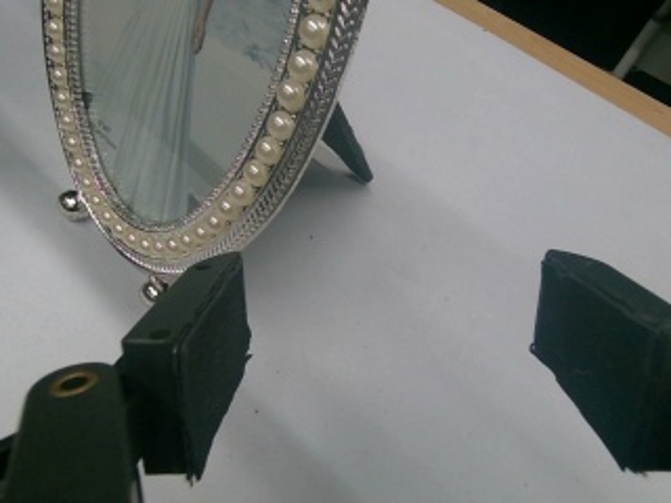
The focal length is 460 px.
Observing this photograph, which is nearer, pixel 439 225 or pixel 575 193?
pixel 439 225

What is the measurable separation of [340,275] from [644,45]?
1.60 meters

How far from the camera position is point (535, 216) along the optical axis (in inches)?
9.50

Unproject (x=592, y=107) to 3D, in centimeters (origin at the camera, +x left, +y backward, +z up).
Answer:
(-18.8, -32.4, 10.5)

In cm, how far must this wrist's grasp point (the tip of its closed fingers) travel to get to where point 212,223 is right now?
5.7

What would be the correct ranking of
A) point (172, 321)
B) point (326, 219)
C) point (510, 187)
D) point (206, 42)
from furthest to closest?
point (510, 187) > point (326, 219) > point (206, 42) > point (172, 321)

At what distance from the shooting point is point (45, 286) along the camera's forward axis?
17.0 centimetres

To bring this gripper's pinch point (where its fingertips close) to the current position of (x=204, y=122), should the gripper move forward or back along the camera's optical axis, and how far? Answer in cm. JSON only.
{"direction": "forward", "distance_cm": 2.4}

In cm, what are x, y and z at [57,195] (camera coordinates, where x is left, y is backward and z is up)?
(11.7, -19.6, 2.4)

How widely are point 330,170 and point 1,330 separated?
0.15 m

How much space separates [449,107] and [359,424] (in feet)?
0.69

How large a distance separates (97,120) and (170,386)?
5.40 inches

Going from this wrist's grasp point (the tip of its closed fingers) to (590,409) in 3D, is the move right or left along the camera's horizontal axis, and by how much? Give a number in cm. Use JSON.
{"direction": "right", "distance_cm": 3.3}

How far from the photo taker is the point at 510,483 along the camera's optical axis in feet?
0.51

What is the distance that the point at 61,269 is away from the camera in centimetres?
17.5

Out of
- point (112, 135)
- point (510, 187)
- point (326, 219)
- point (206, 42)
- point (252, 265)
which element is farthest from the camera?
point (510, 187)

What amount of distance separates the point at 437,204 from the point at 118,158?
0.483 feet

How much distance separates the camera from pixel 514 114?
300 millimetres

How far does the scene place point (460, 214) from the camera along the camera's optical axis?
23.2 cm

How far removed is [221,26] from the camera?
126 mm

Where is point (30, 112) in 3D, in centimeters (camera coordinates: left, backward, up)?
(14.7, -22.3, 6.7)

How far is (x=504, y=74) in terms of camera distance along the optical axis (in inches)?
13.05

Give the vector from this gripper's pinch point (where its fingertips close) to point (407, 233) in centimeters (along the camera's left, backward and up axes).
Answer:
(-2.2, -10.5, 1.5)

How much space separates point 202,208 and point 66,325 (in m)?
0.07

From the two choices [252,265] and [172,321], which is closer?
[172,321]

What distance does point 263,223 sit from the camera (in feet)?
0.42
